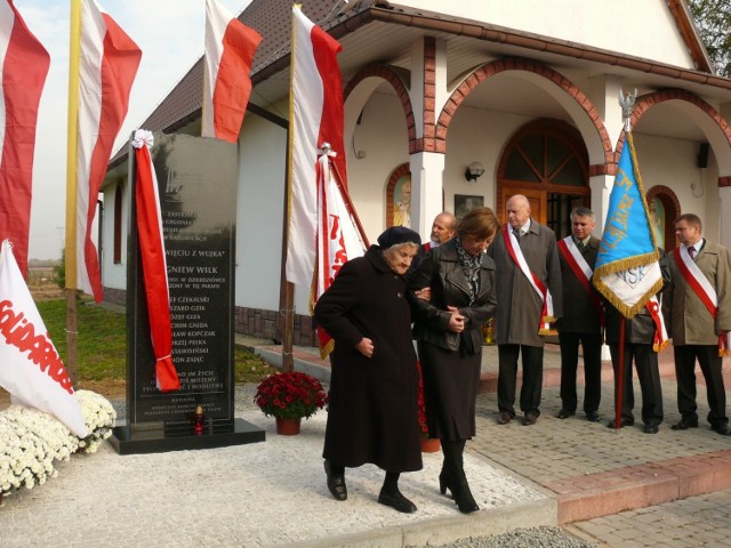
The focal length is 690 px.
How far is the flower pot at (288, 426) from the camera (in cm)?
597.3
